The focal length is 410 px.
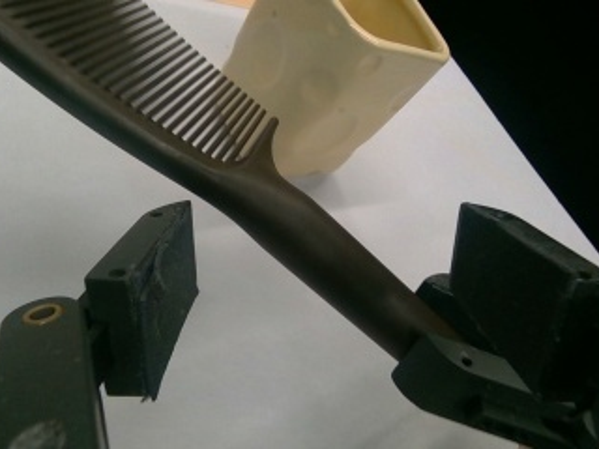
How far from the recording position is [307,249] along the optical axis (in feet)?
0.290

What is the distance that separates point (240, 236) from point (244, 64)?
9.6 centimetres

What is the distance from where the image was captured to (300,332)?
21.5 cm

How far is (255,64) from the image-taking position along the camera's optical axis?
218 millimetres

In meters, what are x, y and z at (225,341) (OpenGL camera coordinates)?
(-0.035, -0.055, -0.190)

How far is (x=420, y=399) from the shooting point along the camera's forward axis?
11.4cm

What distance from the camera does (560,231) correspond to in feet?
1.491

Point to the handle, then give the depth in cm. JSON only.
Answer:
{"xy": [326, 260], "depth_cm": 9.5}

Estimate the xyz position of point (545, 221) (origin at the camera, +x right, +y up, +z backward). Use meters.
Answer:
(0.265, 0.003, -0.447)

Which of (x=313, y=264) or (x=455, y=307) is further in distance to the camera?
(x=455, y=307)

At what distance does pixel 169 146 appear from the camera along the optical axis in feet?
0.275

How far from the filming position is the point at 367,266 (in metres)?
0.110

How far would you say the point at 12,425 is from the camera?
0.042 metres

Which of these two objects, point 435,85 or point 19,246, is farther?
point 435,85

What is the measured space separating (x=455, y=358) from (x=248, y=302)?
12.3 cm

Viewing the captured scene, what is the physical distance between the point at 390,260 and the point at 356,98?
12.5 centimetres

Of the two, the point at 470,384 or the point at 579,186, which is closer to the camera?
the point at 470,384

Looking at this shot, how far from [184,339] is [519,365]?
0.457 feet
